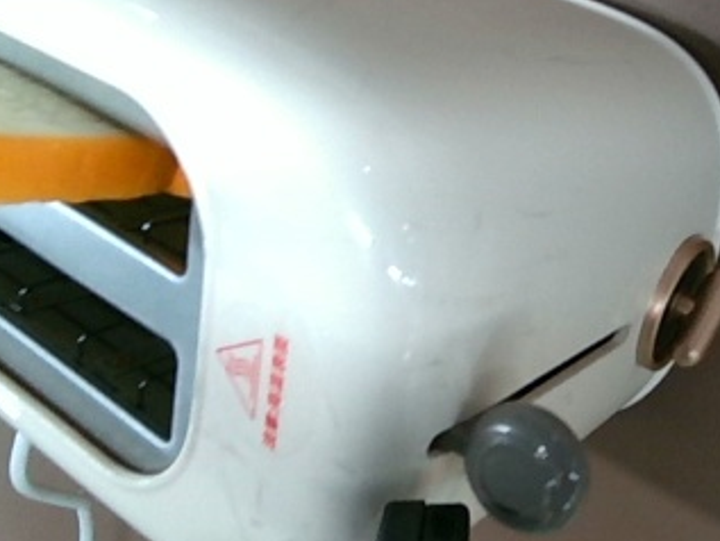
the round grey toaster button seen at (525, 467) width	23 mm
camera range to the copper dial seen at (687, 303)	243 mm
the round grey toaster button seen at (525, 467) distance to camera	154 mm
